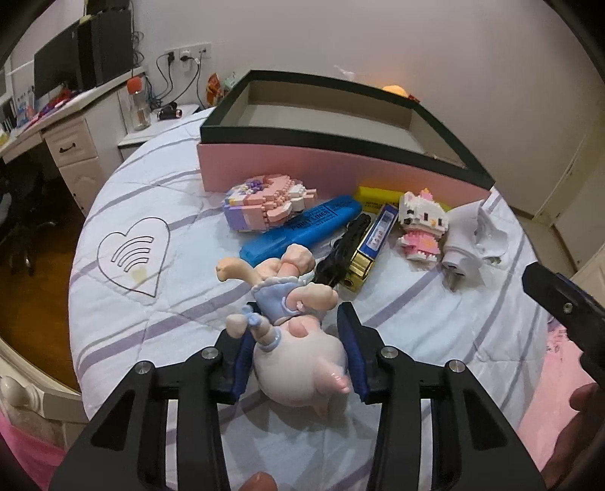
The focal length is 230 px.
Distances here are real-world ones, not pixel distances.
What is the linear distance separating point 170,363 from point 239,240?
0.298 feet

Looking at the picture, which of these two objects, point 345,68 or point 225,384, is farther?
point 345,68

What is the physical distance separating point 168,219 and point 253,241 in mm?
74

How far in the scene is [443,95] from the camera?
922mm

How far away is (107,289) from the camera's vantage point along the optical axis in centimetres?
11.6

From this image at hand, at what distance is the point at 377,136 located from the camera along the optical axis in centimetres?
28.9

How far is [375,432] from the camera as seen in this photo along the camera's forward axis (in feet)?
0.29

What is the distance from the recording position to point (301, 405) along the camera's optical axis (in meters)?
0.08

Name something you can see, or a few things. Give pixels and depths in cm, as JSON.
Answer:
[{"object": "brick kitty", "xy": [419, 227], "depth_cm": 15.8}, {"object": "blue-gold lighter", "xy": [372, 241], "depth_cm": 14.9}, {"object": "white plug adapter", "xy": [469, 238], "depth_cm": 14.4}, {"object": "pink brick toy", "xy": [265, 204], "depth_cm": 13.7}, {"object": "pink box", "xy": [341, 173], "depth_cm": 17.7}, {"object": "blue marker", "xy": [302, 230], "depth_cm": 15.1}]

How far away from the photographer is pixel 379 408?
98 millimetres

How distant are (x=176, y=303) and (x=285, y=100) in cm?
33.9

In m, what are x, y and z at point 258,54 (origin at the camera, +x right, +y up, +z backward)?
(-0.184, 0.919, -0.804)

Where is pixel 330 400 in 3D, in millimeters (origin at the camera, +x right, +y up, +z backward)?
(17, -78, -100)

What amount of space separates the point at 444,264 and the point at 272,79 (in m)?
0.34

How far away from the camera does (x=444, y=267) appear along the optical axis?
165 mm

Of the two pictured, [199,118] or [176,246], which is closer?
[176,246]

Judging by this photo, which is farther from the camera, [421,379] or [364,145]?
[364,145]

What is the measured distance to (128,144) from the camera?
2.419 ft
